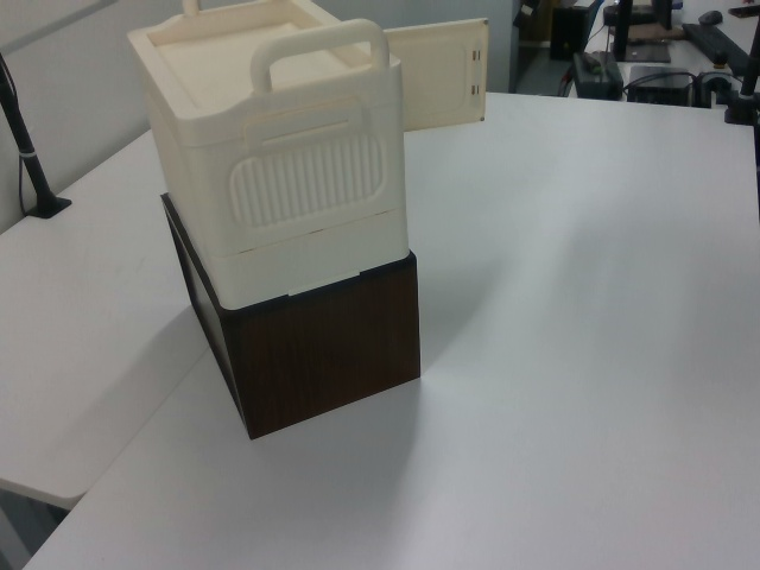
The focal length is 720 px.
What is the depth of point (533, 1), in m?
1.075
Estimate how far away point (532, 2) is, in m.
1.076
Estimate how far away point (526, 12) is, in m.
1.105
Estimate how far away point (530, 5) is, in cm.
109.1
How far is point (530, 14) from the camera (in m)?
1.110
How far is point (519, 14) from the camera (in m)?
1.109
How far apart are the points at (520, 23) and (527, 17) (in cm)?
1.4
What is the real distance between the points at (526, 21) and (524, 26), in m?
0.008
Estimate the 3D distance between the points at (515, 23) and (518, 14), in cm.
1.2
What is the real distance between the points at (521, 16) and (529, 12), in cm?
1.2
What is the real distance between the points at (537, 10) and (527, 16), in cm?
10.1
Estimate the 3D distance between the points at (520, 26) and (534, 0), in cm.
5.5
